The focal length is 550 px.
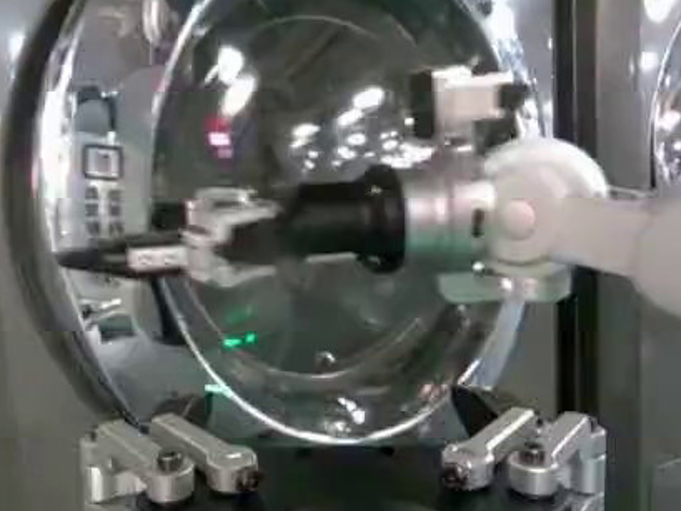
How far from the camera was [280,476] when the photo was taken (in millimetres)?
160

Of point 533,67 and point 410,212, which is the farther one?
point 533,67

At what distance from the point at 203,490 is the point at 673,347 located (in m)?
0.781

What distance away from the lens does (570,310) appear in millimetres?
714

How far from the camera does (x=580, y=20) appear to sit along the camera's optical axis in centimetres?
68.5

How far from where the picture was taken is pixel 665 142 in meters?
0.732

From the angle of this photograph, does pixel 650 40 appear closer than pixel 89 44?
No

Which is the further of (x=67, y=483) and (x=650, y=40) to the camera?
(x=650, y=40)

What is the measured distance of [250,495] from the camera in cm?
15.2

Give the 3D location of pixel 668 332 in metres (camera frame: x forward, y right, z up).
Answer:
(0.755, 0.439, -0.103)

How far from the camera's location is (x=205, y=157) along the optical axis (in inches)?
17.77

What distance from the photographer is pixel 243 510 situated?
145 millimetres

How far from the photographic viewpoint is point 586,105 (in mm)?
694

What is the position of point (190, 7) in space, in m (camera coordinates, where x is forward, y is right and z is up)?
(0.412, -0.113, 0.186)

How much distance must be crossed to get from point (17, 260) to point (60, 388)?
104 millimetres

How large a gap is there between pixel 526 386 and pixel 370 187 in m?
0.416

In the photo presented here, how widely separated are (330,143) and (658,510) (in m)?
0.691
